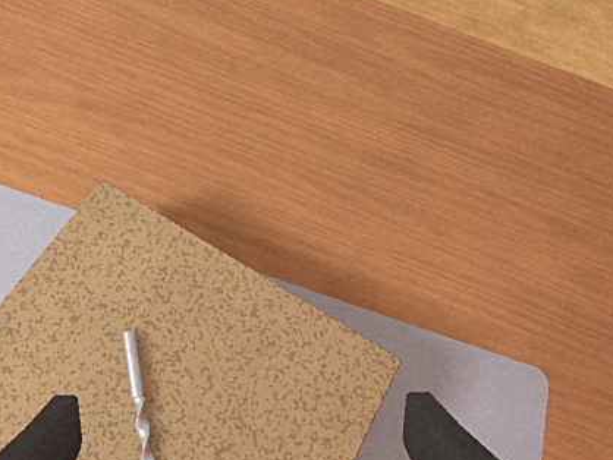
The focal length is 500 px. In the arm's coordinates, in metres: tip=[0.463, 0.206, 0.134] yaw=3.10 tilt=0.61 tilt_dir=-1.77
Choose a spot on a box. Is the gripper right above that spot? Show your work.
Box: pixel (213, 412)
Where the gripper would land, going straight down: (208, 428)
Offset right in the image ~ 0.003 m
Offset up in the image ~ 0.009 m
Image right, in the arm's axes = (cos(yaw), sin(yaw)) = (cos(3.10), sin(3.10)) = (-0.999, 0.042)
Image up, in the arm's axes = (-sin(yaw), cos(yaw)) = (-0.042, -0.999)
Move = offset right * image right + offset up * image up = 0.003 * (-0.999, 0.042) + 0.009 * (-0.042, -0.999) = (-0.003, -0.009) m
New position = tip + move = (0.463, 0.206) + (-0.003, -0.009) = (0.460, 0.197) m
Length of the move = sqrt((-0.003)**2 + (-0.009)**2) = 0.009 m
Lined up (within 0.02 m)? 0.009 < 0.02, so yes
